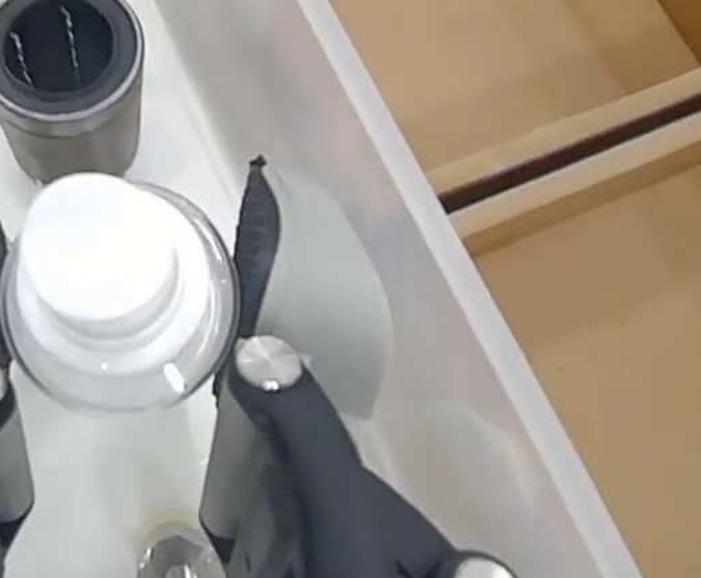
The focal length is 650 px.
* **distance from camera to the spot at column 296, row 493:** 7.9 cm
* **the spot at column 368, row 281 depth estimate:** 10.9 cm
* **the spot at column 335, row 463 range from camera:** 8.3 cm
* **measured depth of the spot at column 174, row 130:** 25.1 cm
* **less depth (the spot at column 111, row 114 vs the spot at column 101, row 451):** The spot at column 111, row 114
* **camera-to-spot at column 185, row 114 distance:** 25.3 cm
